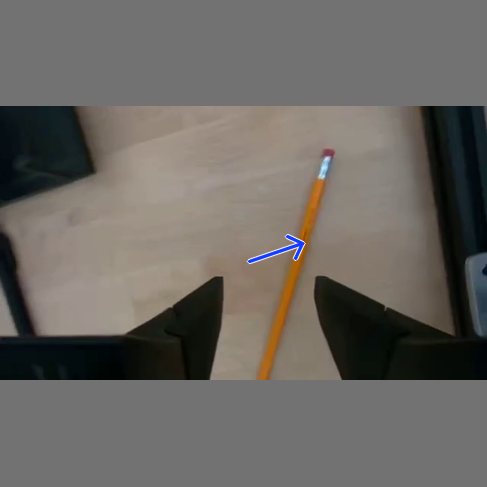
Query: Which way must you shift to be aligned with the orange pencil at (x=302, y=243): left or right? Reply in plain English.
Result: I'm going with right.
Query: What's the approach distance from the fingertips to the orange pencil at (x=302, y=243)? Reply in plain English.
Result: Roughly 6.9 centimetres ahead of the tips.
